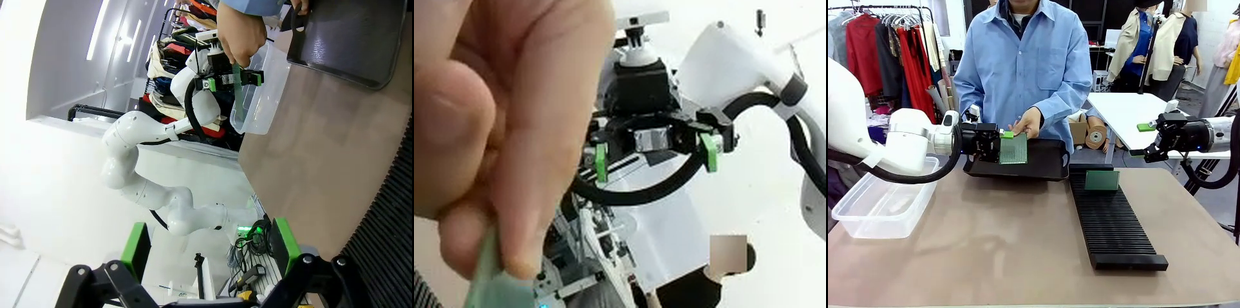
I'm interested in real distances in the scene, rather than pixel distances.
How far is the spot at pixel (776,301) to the spot at pixel (783,250)?
0.49 m.
How far is the spot at pixel (574,243) to the spot at pixel (575,23)?
2.39 m.
How far is the spot at pixel (645,276) to the spot at pixel (784,287)?
1.87 m.
Which one is less deep in the scene, the spot at pixel (575,23) or the spot at pixel (784,287)?
The spot at pixel (575,23).
What's the z-distance of the spot at pixel (574,243) from the camera?
2.49 m.
